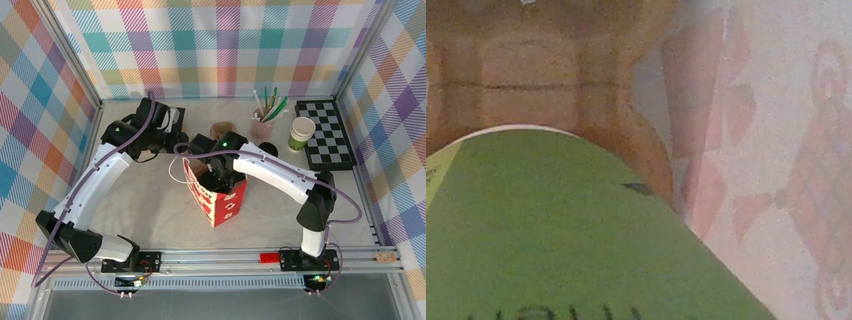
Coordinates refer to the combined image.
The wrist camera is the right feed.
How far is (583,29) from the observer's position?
0.600ft

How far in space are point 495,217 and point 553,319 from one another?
26 millimetres

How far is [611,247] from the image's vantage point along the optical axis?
0.224ft

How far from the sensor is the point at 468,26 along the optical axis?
174 millimetres

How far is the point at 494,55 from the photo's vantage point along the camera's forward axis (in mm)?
176

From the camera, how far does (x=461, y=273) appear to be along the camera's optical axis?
5.9 cm

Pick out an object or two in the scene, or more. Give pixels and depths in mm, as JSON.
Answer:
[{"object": "takeout coffee", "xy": [524, 261], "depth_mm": 62}]

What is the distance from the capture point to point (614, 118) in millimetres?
188

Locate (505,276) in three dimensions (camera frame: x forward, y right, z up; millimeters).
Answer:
(58, -14, -12)

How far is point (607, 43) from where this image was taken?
0.183 meters

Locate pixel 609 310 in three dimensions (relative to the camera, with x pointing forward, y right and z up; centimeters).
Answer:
(5.5, -0.3, -1.5)

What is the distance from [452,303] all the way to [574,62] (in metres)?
0.136

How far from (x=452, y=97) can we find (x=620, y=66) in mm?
54

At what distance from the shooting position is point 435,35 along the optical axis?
0.548 ft
